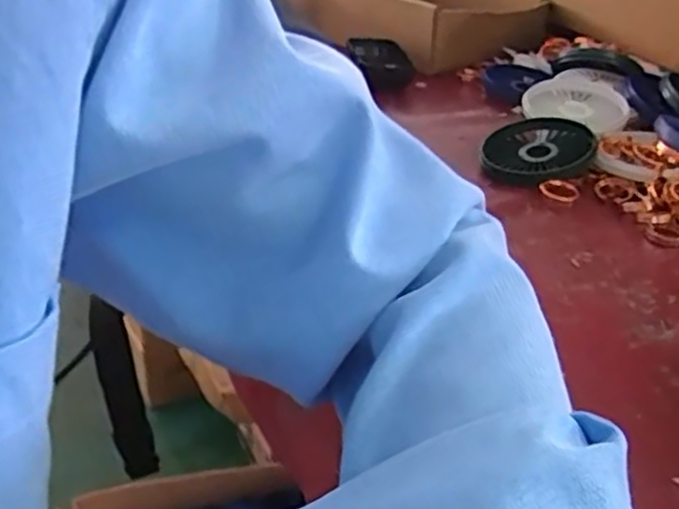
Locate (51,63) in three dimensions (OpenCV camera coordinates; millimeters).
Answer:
(-73, -49, 212)

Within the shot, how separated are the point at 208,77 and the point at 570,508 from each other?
0.167 meters

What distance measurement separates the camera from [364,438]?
0.239m

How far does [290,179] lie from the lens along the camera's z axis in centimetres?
26.4

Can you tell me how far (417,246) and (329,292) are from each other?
3.6cm

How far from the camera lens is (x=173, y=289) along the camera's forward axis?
0.926ft

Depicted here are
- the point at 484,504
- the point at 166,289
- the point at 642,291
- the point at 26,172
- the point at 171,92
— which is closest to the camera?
the point at 484,504

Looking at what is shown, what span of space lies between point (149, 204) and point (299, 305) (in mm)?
61

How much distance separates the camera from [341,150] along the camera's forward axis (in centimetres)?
25.8

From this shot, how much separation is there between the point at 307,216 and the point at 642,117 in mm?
462

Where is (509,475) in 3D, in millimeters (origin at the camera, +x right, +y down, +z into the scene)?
(44, 58, 185)

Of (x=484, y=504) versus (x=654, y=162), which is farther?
(x=654, y=162)

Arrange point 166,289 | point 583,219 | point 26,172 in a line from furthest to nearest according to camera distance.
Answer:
point 583,219 > point 166,289 > point 26,172

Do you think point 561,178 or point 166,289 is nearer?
point 166,289

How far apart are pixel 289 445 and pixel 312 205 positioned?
227 millimetres

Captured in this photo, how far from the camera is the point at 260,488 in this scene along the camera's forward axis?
3.496ft

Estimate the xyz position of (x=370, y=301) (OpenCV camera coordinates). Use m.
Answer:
(0.012, 0.017, 0.259)

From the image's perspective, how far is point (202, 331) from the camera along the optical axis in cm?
28.7

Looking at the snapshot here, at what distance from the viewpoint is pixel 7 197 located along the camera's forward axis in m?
0.211

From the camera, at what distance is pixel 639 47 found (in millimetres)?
724

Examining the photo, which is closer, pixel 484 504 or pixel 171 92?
pixel 484 504

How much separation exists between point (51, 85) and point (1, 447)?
0.100 metres

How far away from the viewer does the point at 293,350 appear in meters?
0.277
